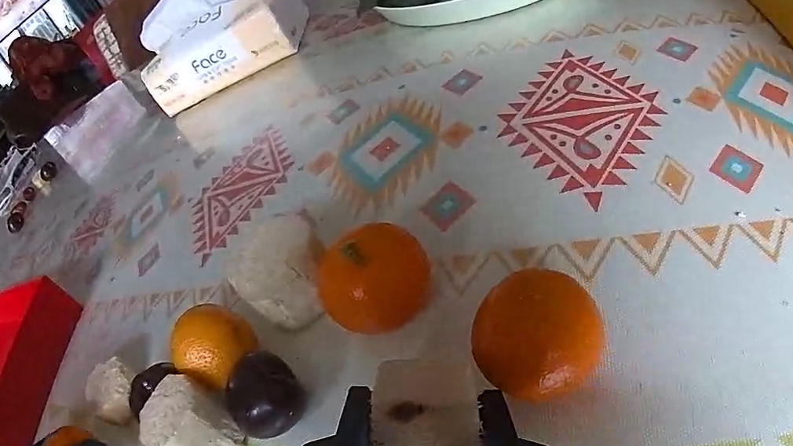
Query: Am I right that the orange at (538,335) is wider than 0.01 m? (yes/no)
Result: yes
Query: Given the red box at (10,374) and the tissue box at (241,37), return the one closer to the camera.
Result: The red box is nearer the lens.
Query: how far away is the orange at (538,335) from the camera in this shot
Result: Depth: 11 cm.
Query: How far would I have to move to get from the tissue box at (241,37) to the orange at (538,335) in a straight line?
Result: Best guess: 35 cm.
